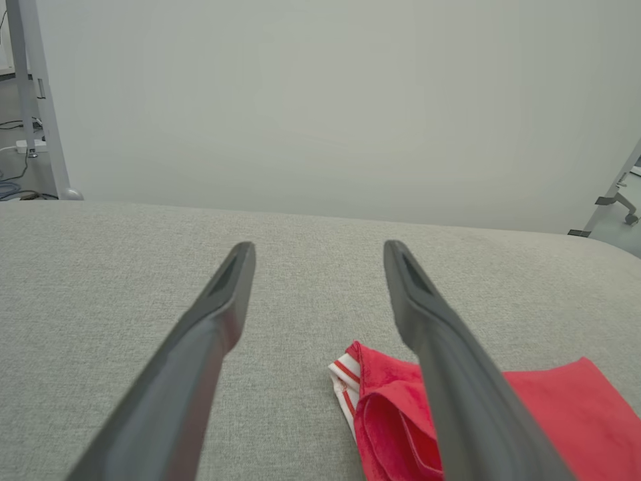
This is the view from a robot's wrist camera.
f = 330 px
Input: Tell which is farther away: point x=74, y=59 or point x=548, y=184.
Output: Point x=548, y=184
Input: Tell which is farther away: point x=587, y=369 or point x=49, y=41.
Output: Point x=49, y=41
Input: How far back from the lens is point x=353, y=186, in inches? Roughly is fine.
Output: 27 inches
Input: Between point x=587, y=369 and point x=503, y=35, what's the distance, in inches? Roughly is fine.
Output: 22 inches
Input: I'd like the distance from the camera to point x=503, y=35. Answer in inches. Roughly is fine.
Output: 22 inches
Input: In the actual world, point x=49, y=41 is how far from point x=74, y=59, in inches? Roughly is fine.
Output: 2 inches
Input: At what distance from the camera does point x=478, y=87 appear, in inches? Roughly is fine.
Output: 24 inches
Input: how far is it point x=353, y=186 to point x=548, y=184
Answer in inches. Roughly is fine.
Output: 18 inches
